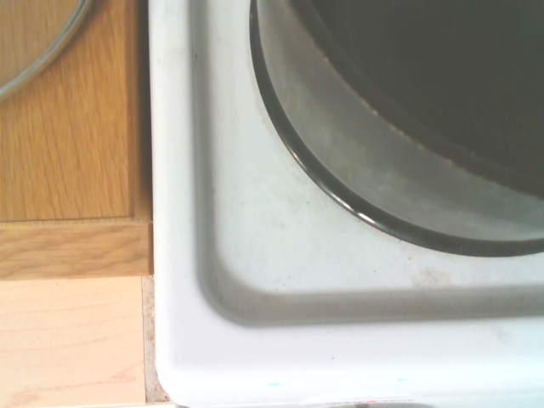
- the surface at (1, 110) distance from viewpoint: 7.9 inches
